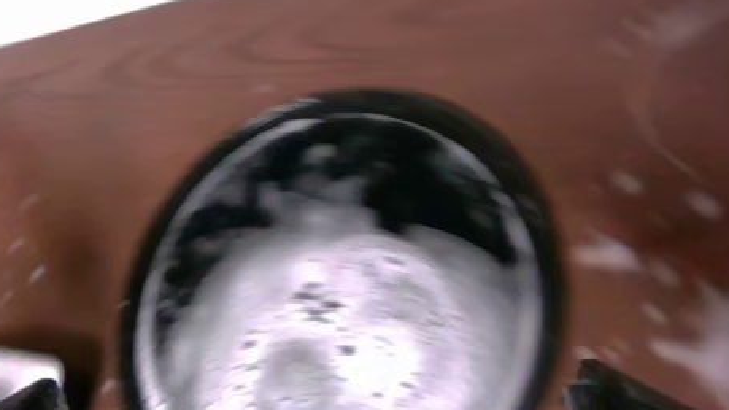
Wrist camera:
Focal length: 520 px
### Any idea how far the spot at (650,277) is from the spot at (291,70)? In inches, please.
It comes to 14.1 inches.

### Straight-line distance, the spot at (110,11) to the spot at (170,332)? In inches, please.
My estimate is 18.8 inches.

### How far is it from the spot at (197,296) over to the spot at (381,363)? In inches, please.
It comes to 7.0 inches.

